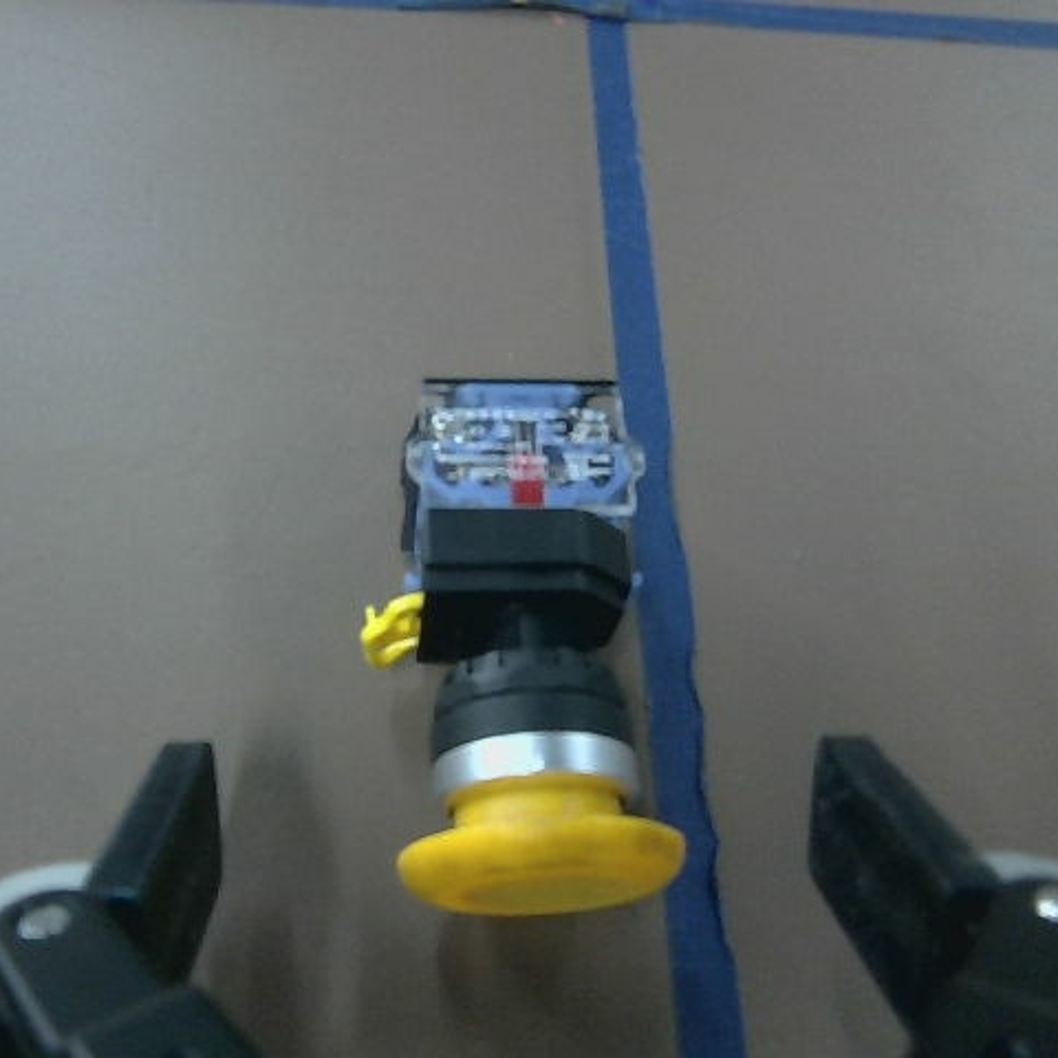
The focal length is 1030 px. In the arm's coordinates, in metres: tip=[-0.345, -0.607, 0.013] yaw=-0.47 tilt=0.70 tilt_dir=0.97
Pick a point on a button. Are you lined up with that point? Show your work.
Button: pixel (519, 638)
Going straight down, the gripper lands at: (512, 775)
Offset right in the picture ≈ -0.002 m
Offset up in the picture ≈ 0.013 m
Picture right, in the arm's axes = (cos(yaw), sin(yaw)) = (cos(-0.47), sin(-0.47)) = (0.892, -0.453)
Picture up, in the arm's axes = (-sin(yaw), cos(yaw)) = (0.453, 0.892)
Move = offset right × picture right + offset up × picture up = -0.002 × (0.892, -0.453) + 0.013 × (0.453, 0.892) = (0.004, 0.013) m
Goal = tip + move = (-0.345, -0.607) + (0.004, 0.013) = (-0.341, -0.594) m
Length of the move = √(0.004² + 0.013²) = 0.014 m
Lined up (within 0.02 m)? 0.014 < 0.02, so yes
